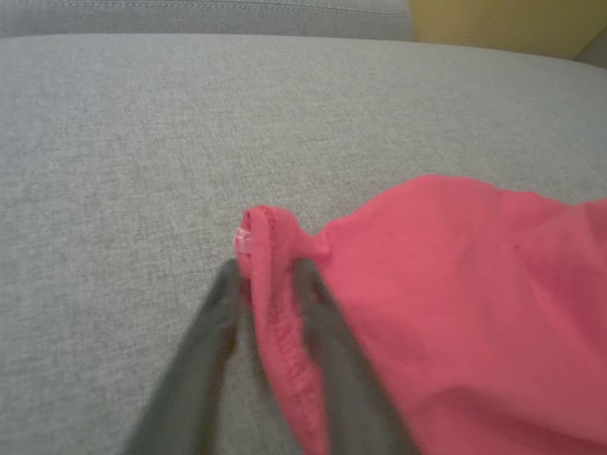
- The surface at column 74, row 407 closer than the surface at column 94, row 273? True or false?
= true
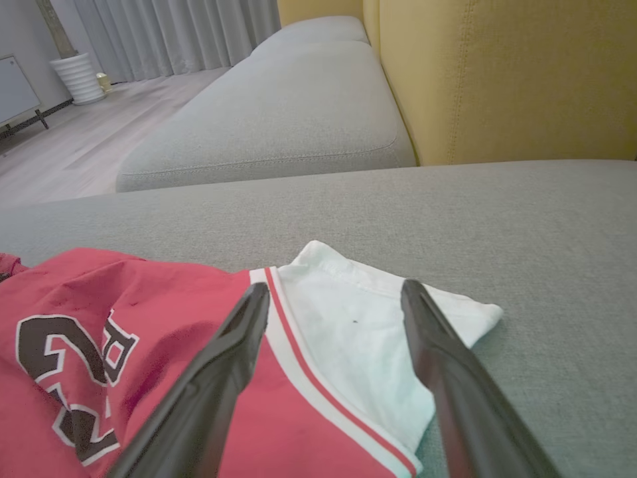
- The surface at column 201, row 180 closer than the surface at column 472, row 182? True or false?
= false
